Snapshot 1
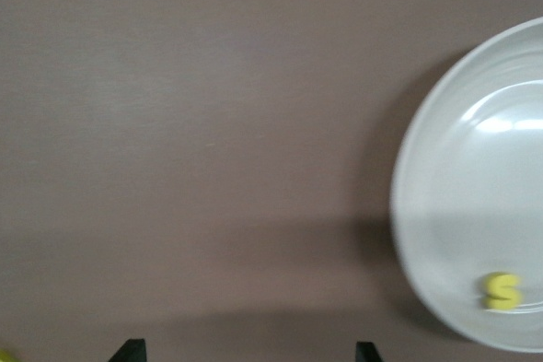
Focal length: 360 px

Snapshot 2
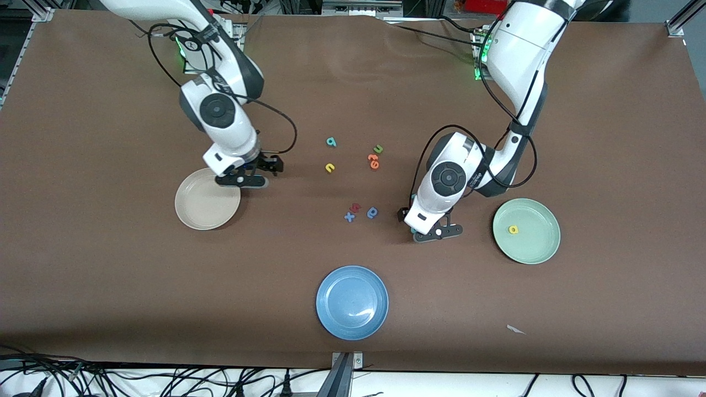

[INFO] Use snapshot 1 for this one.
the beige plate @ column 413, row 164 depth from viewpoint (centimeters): 21.0
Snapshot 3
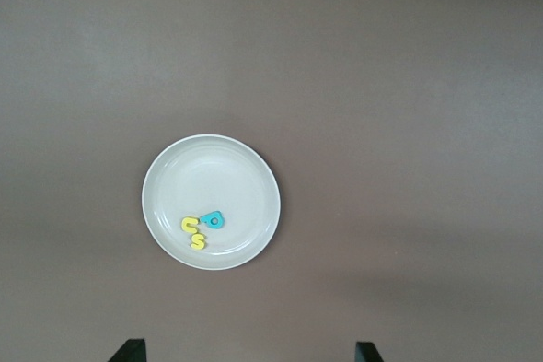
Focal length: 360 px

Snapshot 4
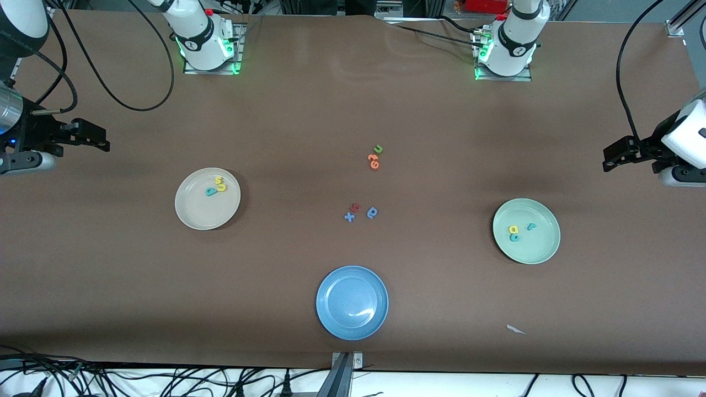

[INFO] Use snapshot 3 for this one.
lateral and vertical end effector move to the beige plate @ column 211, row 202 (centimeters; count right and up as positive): [-8.4, 4.3]
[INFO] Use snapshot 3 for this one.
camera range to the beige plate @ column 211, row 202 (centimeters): 53.1
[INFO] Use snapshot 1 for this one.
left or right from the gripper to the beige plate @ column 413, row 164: right
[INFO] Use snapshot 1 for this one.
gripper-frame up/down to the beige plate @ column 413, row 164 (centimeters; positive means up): 8.7
